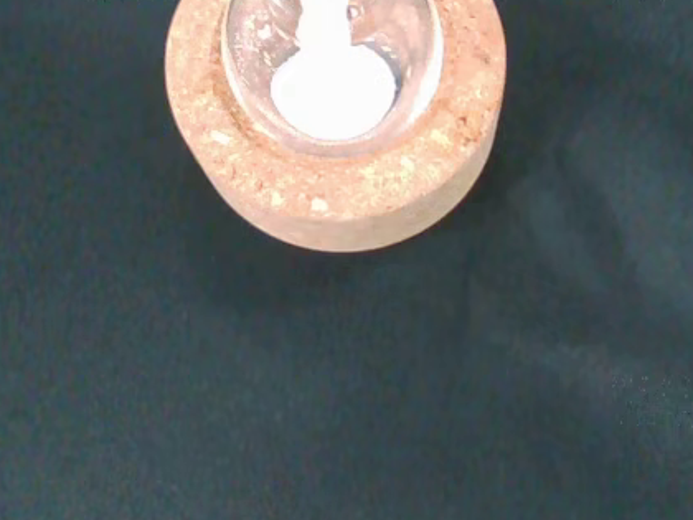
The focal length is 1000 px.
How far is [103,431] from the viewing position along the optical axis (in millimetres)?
239

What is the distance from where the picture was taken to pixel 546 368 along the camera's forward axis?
0.781ft

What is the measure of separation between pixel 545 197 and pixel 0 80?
14.1 centimetres

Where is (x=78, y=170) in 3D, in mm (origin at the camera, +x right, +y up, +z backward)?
(-67, 22, -256)

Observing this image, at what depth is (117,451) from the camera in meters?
0.238

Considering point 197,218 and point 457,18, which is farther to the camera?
point 197,218

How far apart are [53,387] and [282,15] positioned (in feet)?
0.339

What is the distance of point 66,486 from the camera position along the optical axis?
23.6 cm

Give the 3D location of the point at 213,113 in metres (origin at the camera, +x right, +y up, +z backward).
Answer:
(-0.030, 0.033, -0.227)

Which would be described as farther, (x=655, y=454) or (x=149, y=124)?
(x=149, y=124)

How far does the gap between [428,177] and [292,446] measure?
0.071 meters

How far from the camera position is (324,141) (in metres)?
0.224

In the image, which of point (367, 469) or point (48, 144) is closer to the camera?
point (367, 469)

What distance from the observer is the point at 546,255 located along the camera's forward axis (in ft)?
0.805

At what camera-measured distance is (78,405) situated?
241 millimetres

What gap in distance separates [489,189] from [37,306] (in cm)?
11.3

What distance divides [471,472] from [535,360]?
0.100 ft

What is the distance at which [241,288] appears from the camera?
0.247 m

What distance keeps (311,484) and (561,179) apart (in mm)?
97

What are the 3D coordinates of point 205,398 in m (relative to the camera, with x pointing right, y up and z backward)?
(-0.033, -0.033, -0.240)

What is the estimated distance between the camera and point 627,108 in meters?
0.255
